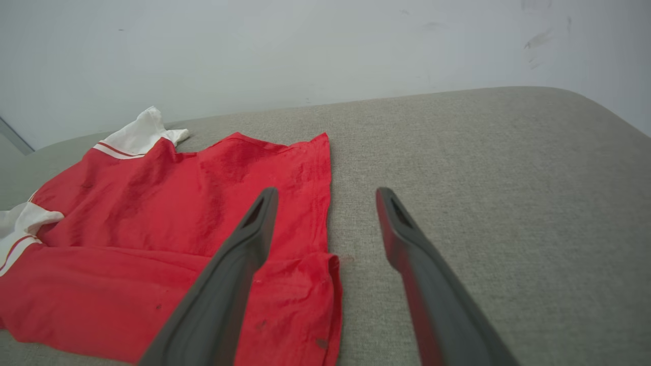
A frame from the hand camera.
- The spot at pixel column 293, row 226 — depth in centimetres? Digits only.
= 21.7
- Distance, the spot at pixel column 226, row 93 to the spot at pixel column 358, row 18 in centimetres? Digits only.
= 34.5
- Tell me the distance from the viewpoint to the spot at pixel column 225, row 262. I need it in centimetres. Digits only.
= 7.2
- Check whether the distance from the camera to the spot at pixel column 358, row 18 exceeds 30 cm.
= yep
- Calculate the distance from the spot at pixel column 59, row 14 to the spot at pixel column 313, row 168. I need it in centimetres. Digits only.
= 73.6
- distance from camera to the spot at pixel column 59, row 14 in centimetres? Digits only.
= 51.7
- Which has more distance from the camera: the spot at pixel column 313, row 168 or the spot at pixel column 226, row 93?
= spot at pixel column 226, row 93
